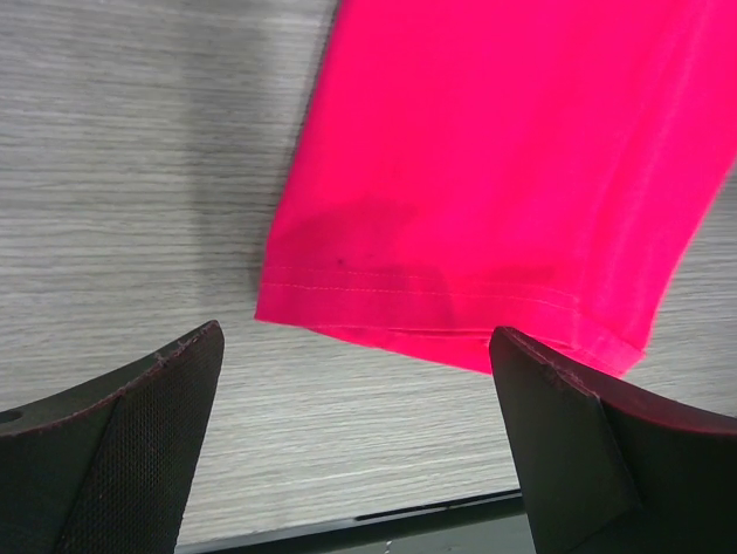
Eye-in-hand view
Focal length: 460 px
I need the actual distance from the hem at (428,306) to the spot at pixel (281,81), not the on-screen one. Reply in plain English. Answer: As the crow flies, the hem at (428,306) to the spot at pixel (281,81) is 10.3 centimetres.
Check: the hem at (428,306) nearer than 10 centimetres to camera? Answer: No.
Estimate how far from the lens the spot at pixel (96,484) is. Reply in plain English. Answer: The z-distance from the camera to the spot at pixel (96,484) is 7.7 centimetres.
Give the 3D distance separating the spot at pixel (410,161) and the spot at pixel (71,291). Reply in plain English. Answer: From the spot at pixel (410,161) to the spot at pixel (71,291) it is 13.2 centimetres.
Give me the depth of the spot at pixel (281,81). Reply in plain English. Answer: From the lens, the spot at pixel (281,81) is about 15.7 centimetres away.
